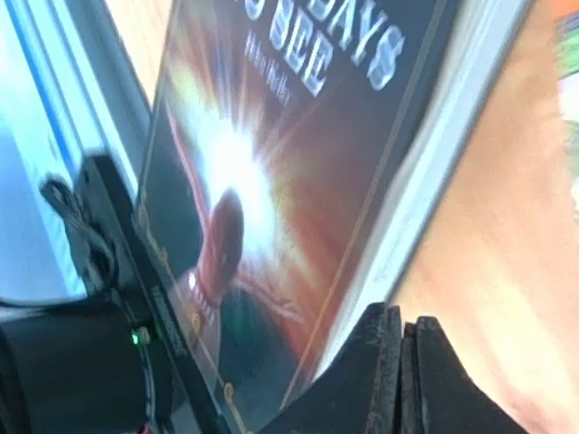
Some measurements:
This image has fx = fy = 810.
Q1. For this image, determine the depth of pixel (425, 220).
(a) 45.6 cm
(b) 31.4 cm
(c) 21.7 cm
(d) 14.9 cm
A1. c

Q2. Find which of pixel (323, 131) and pixel (545, 289) lies farther from the camera.
(a) pixel (545, 289)
(b) pixel (323, 131)
A2. b

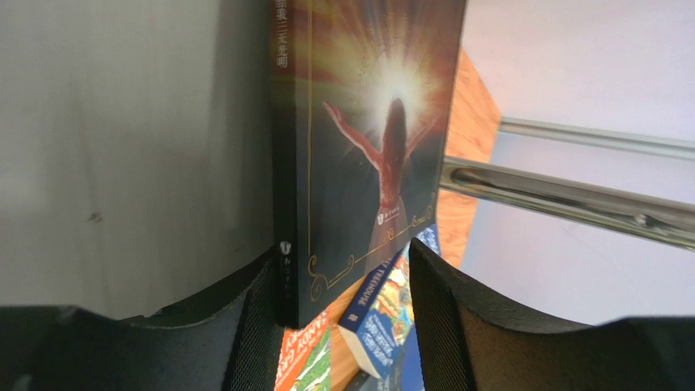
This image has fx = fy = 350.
Q3. For this image, determine the depth of pixel (448, 213).
(a) 61.6 cm
(b) 110.6 cm
(c) 198.3 cm
(d) 34.4 cm
A3. a

Q4. Find which of pixel (415, 99) and pixel (284, 375) lies farther from the camera.
(a) pixel (284, 375)
(b) pixel (415, 99)
A4. a

